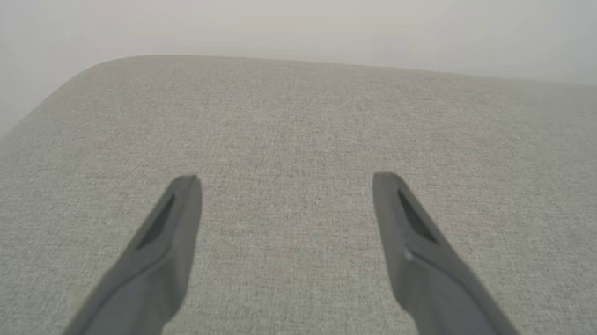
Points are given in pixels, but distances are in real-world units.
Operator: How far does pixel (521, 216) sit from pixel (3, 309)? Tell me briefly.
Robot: As the crow flies, pixel (3, 309) to pixel (521, 216) is 297 mm.
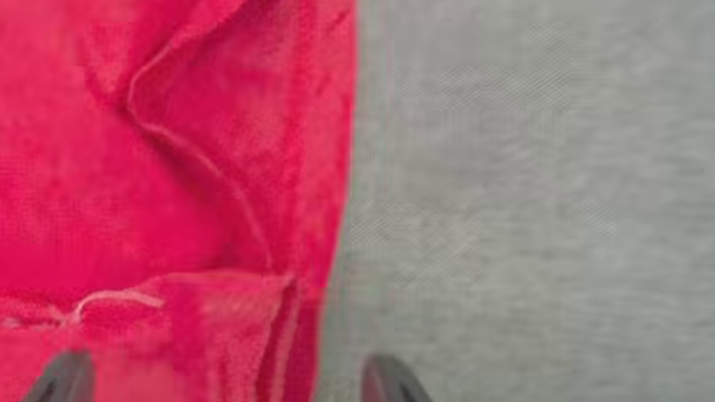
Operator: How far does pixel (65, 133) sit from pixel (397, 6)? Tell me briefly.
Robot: As the crow flies, pixel (397, 6) to pixel (65, 133) is 90 mm.
